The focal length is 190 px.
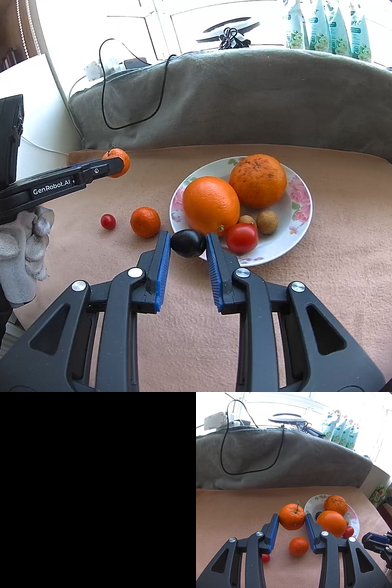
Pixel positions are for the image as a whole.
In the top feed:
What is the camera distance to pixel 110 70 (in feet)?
1.05

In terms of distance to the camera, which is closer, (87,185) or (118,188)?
(118,188)

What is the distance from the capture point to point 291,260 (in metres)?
0.18

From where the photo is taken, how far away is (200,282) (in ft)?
0.60

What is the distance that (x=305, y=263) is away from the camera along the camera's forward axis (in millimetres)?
168

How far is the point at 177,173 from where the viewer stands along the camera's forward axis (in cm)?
33.5

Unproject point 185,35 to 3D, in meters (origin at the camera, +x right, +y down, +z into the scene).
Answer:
(-0.049, -0.942, 0.786)

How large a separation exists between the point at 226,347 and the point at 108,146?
0.51 m

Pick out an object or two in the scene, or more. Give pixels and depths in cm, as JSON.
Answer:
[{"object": "dark plum", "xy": [187, 243], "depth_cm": 11.7}, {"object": "cherry tomato", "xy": [108, 221], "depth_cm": 26.2}, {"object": "red tomato", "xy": [241, 237], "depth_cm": 17.4}, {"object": "smaller mandarin", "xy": [146, 221], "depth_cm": 22.9}, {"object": "peach cloth", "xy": [335, 271], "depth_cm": 14.8}, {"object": "floral plate", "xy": [302, 207], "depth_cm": 19.6}]

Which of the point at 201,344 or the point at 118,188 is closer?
the point at 201,344

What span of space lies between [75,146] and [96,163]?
0.43 metres

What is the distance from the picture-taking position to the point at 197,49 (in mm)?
839

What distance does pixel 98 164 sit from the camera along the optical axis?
0.17m

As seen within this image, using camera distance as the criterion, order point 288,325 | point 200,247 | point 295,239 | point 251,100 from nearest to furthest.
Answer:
point 288,325 < point 200,247 < point 295,239 < point 251,100

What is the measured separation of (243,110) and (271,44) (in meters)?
0.84

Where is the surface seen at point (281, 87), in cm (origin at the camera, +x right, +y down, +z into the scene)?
(13.6, -16.6, 23.1)

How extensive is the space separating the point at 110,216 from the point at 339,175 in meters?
0.38

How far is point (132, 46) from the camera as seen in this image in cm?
66.8
